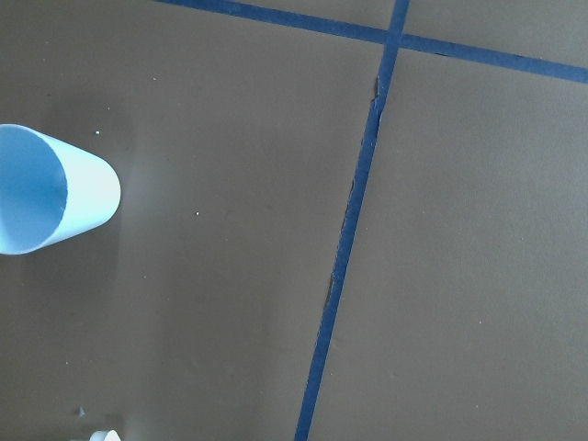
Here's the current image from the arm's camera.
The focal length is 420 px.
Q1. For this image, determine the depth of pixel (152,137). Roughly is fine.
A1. Estimated at 33 cm.

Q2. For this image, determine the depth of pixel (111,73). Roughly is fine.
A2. Estimated at 33 cm.

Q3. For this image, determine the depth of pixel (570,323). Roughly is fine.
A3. Estimated at 31 cm.

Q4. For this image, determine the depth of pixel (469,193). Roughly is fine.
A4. Estimated at 31 cm.

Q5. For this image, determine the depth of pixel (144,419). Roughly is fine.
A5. Estimated at 34 cm.

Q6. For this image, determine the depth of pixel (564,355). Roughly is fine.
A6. Estimated at 31 cm.

